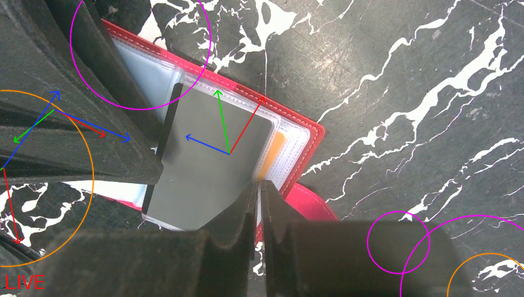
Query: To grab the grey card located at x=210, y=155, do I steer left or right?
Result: left
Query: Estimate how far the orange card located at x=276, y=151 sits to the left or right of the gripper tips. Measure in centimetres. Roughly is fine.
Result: right 1
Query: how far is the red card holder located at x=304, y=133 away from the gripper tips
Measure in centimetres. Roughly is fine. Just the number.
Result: 4
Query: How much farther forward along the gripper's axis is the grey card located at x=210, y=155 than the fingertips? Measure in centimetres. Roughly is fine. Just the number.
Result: 1
